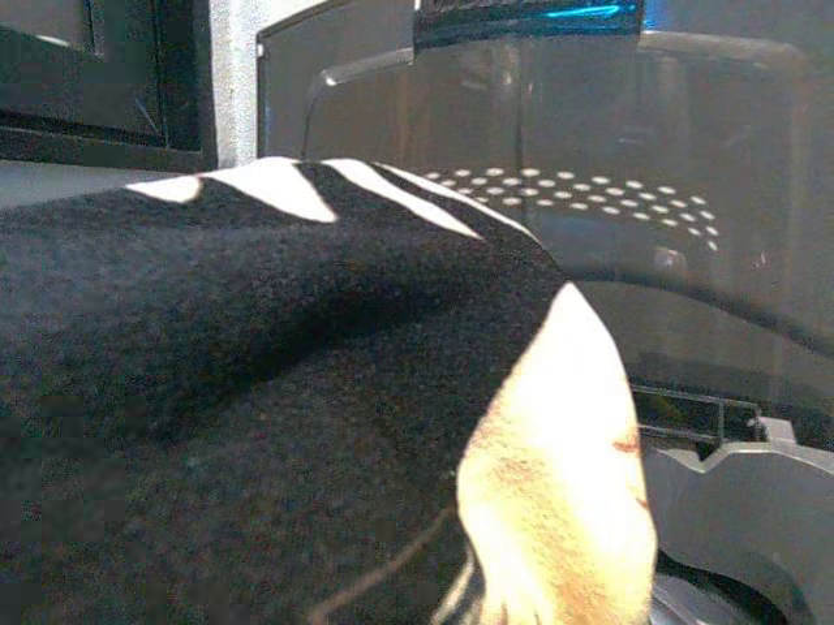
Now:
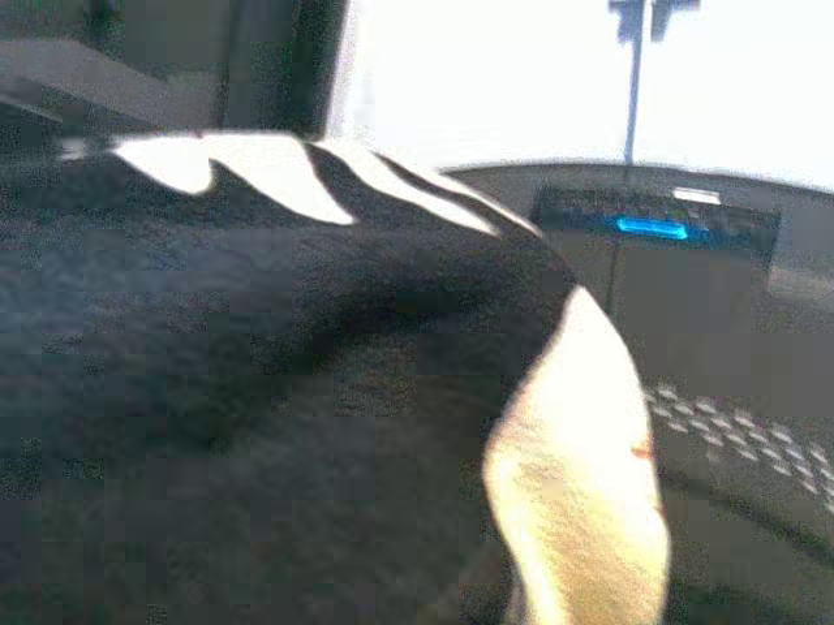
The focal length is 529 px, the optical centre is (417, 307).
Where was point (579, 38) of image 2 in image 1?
out of view
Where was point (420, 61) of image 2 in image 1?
out of view
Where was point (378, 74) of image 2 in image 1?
out of view
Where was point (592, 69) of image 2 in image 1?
out of view
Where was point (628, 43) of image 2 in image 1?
out of view
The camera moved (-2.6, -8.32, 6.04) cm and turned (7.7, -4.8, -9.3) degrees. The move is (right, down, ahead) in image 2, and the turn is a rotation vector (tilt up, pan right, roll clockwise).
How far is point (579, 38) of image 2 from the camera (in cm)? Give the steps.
Match in image 1: out of view, so can't triangulate
Estimated depth ≈ 49.2 cm
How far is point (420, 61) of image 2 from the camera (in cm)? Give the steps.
Match in image 1: out of view, so can't triangulate
Estimated depth ≈ 56.6 cm
